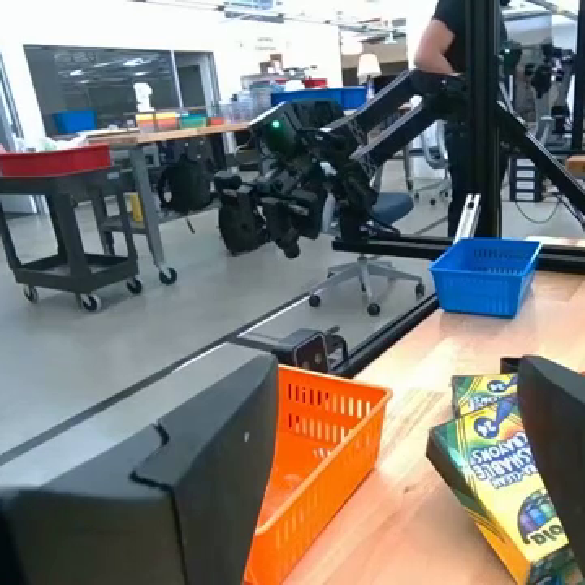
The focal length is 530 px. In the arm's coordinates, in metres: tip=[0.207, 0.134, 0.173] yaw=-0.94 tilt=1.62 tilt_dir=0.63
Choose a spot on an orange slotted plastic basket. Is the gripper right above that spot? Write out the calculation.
Orange slotted plastic basket: at (330, 407)
Where the gripper would land: below the picture
Gap right in the picture ≈ -0.042 m
Gap up in the picture ≈ 0.252 m
Picture right, in the arm's axes = (cos(yaw), sin(yaw)) = (cos(-0.94), sin(-0.94)) = (0.590, -0.808)
Picture up, in the arm's axes = (-sin(yaw), cos(yaw)) = (0.808, 0.590)
Move = gap right * picture right + gap up * picture up = -0.042 * (0.590, -0.808) + 0.252 * (0.808, 0.590) = (0.179, 0.183) m
Target = tip + move = (0.207, 0.134) + (0.179, 0.183) = (0.386, 0.317) m
Distance to move = sqrt(0.179^2 + 0.183^2) = 0.256 m
Lined up (within 0.02 m)? 0.256 >= 0.02, so no
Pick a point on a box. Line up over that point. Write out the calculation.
Box: at (478, 449)
Where the gripper would land: below the picture
Gap right in the picture ≈ 0.052 m
Gap up in the picture ≈ 0.178 m
Picture right, in the arm's axes = (cos(yaw), sin(yaw)) = (cos(-0.94), sin(-0.94)) = (0.590, -0.808)
Picture up, in the arm's axes = (-sin(yaw), cos(yaw)) = (0.808, 0.590)
Move = gap right * picture right + gap up * picture up = 0.052 * (0.590, -0.808) + 0.178 * (0.808, 0.590) = (0.175, 0.063) m
Target = tip + move = (0.207, 0.134) + (0.175, 0.063) = (0.382, 0.197) m
Distance to move = sqrt(0.175^2 + 0.063^2) = 0.186 m
Lined up to begin with (within 0.02 m)? 0.186 >= 0.02, so no
